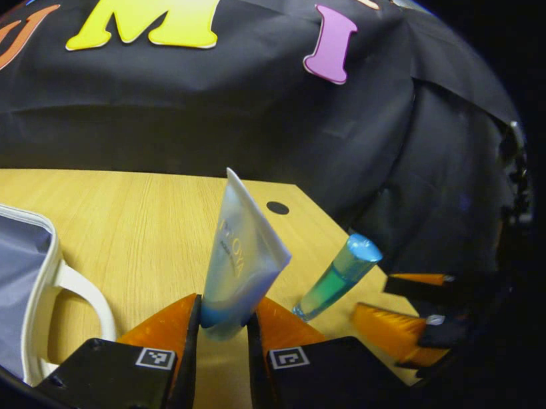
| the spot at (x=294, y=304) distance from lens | 0.242 m |
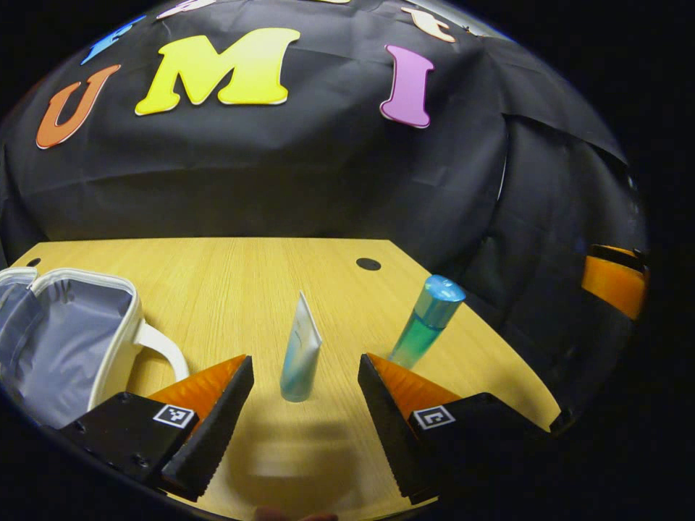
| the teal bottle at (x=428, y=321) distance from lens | 0.159 m |
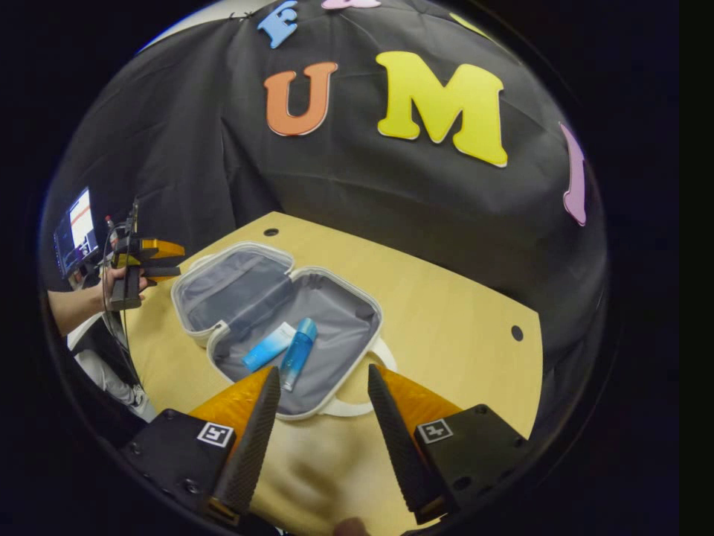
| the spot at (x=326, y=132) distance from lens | 0.560 m |
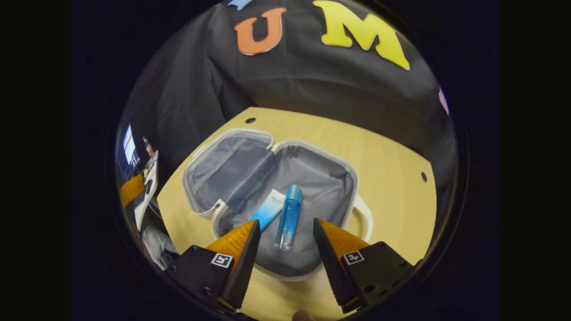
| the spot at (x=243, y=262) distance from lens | 0.078 m |
